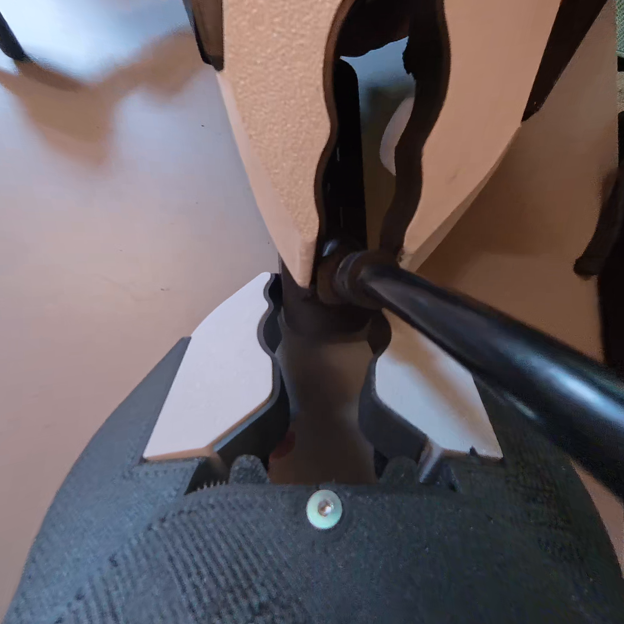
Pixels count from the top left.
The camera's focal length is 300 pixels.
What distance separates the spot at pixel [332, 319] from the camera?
Roughly 11.6 centimeters.

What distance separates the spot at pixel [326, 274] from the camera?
Roughly 8.4 centimeters.

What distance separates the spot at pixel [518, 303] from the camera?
Roughly 16.5 centimeters.

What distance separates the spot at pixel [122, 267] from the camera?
Roughly 14.0 centimeters.

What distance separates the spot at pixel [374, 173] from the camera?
Roughly 15.8 centimeters.

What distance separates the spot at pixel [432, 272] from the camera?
Roughly 16.0 centimeters.

